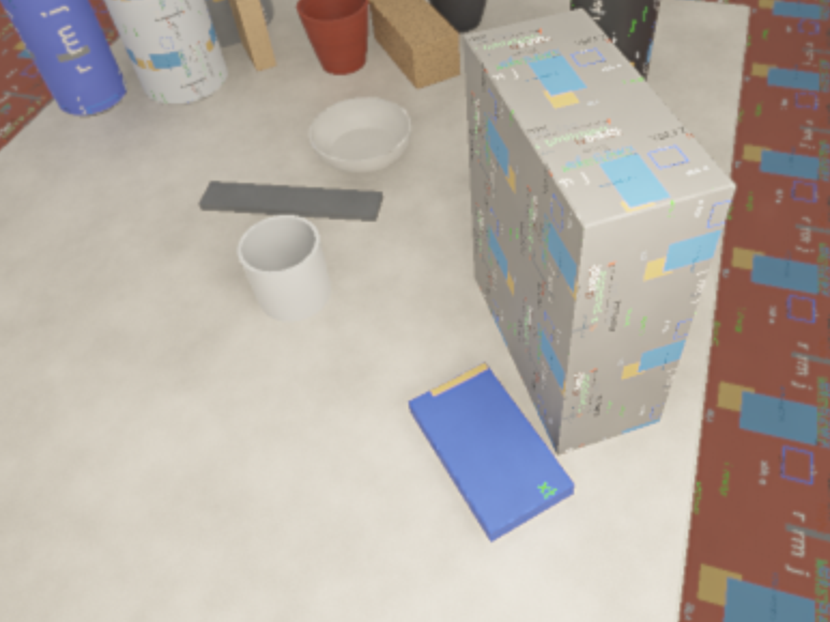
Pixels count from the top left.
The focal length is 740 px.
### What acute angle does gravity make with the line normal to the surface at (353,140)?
2°

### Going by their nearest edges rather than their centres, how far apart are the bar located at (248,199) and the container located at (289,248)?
42 millimeters

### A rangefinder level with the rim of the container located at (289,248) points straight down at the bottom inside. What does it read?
41 millimeters

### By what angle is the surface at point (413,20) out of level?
0°

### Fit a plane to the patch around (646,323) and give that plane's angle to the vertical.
0°

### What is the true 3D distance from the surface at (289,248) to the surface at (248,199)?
71 millimeters

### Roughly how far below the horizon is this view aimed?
51°

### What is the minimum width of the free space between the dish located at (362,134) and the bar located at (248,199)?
13 millimeters

